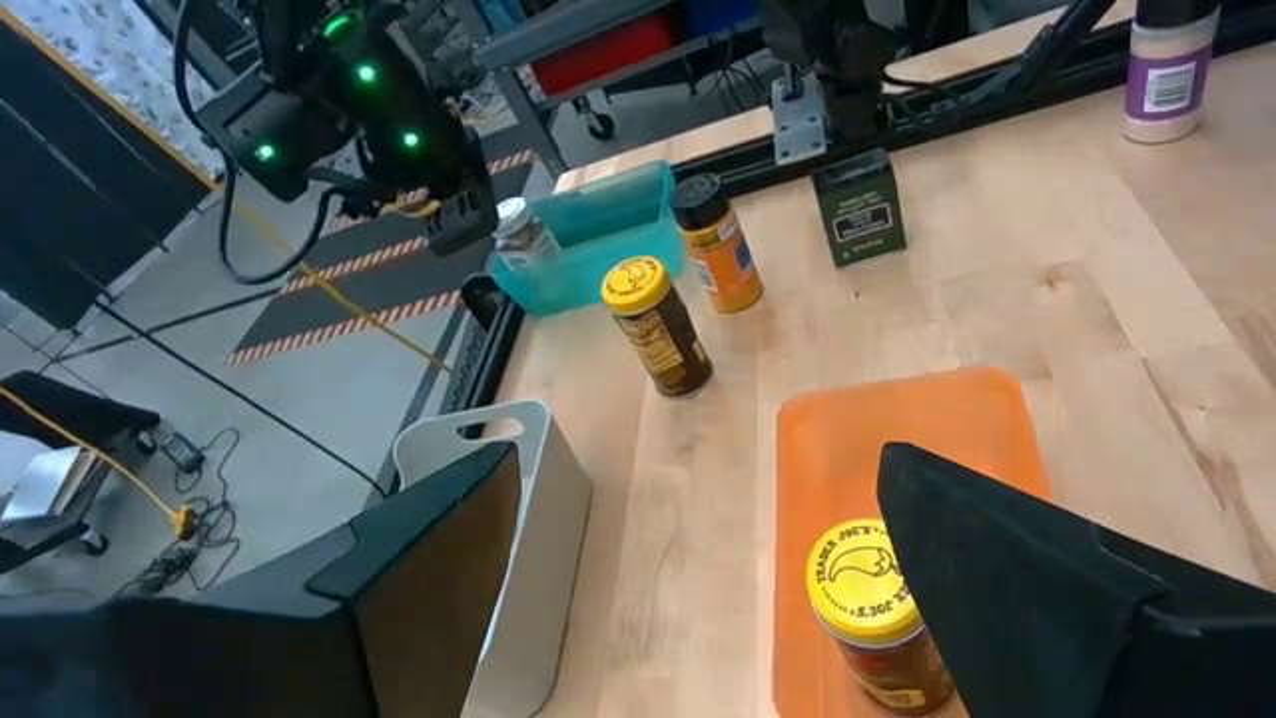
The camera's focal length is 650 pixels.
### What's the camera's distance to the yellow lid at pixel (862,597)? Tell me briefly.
From the viewpoint of this photo, the yellow lid at pixel (862,597) is 24.4 centimetres away.

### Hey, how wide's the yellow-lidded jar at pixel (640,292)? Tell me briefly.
The yellow-lidded jar at pixel (640,292) measures 4.5 centimetres across.

